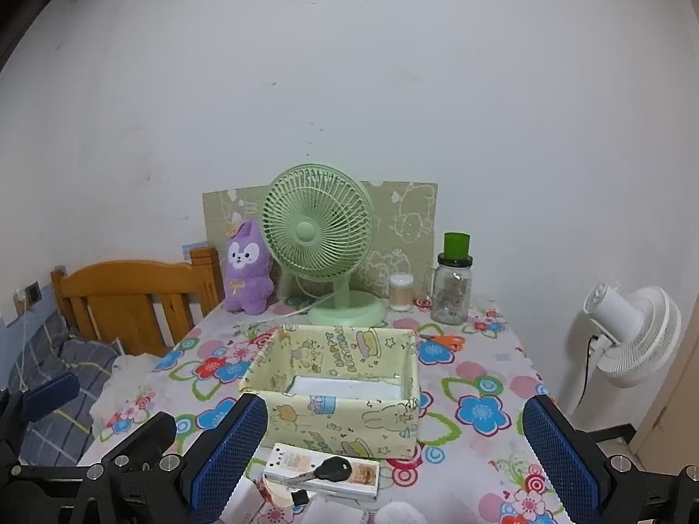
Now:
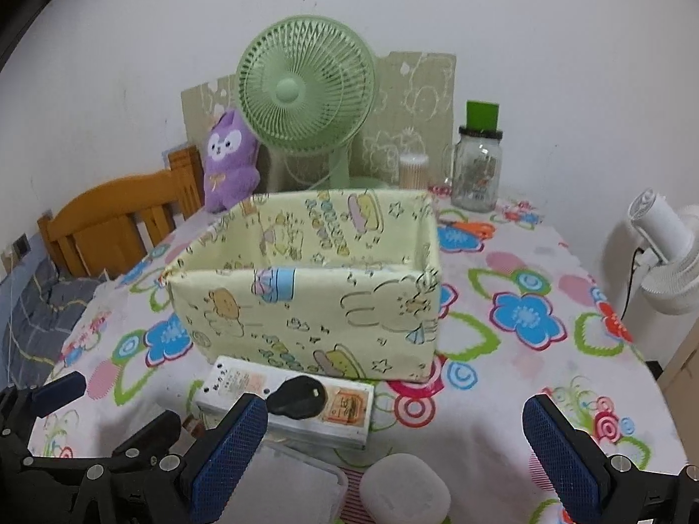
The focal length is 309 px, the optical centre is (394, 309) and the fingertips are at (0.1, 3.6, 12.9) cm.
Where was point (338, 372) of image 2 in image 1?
[355, 454]
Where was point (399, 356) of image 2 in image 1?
[394, 444]
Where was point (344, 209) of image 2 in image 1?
[353, 340]
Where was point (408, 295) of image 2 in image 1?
[401, 412]
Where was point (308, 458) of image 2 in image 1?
[344, 503]
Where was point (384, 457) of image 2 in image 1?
[388, 503]
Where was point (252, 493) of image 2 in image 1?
[310, 523]
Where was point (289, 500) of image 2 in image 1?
out of view
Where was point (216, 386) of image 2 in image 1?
[278, 462]
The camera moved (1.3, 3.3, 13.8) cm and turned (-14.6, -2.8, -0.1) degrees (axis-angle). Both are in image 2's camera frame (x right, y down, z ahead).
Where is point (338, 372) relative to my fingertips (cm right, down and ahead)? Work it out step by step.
Match in image 1: (355, 454)
Lens distortion: too large to triangulate
Depth by eye ≈ 22.1 cm
Right of the camera ≈ -4.1 cm
Down from the camera ≈ 4.7 cm
Offset = (right, down, depth) − fingertips = (-4.1, 4.7, 22.1) − (0.1, 3.6, 12.9) = (-4.2, 1.1, 9.2) cm
Is that point where the fingertips would close? no
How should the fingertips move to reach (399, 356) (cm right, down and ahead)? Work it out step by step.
Match in image 1: (394, 444)
Lens distortion: small
Corrected for the turn = (394, 444) rotated by (14.6, 2.8, 0.1) degrees = (408, 358)
Disparity in x = 408 − 399 = 9 px, too small to triangulate
Depth by eye ≈ 20.5 cm
Right of the camera = (x − centre x) × depth / focal length = (399 − 394) × 20.5 / 309 = 0.3 cm
Down from the camera = (y − centre y) × depth / focal length = (356 − 309) × 20.5 / 309 = 3.1 cm
Offset = (right, down, depth) − fingertips = (0.3, 3.1, 20.5) − (0.1, 3.6, 12.9) = (0.2, -0.5, 7.6) cm
Is that point where the fingertips would close? no
